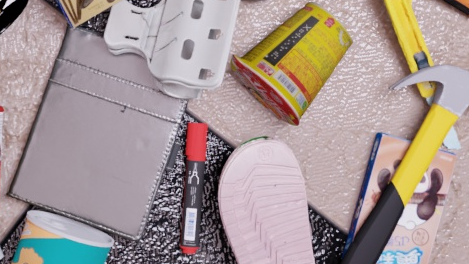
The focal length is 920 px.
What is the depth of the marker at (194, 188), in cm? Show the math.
Edge pixels: (197, 122), (190, 255)
True span parallel to the image plane: about 15.0 cm
Apparent span = sqrt((197 - 190)^2 + (255 - 122)^2) = 133 px
Depth = focal length * true span / apparent span = 920 * 15.0 / 133 = 103.8 cm
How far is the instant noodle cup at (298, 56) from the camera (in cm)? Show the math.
Edge pixels: (330, 14), (256, 98)
True span parallel to the image plane: about 12.3 cm
Apparent span = sqrt((330 - 256)^2 + (98 - 14)^2) = 112 px
Depth = focal length * true span / apparent span = 920 * 12.3 / 112 = 101.0 cm
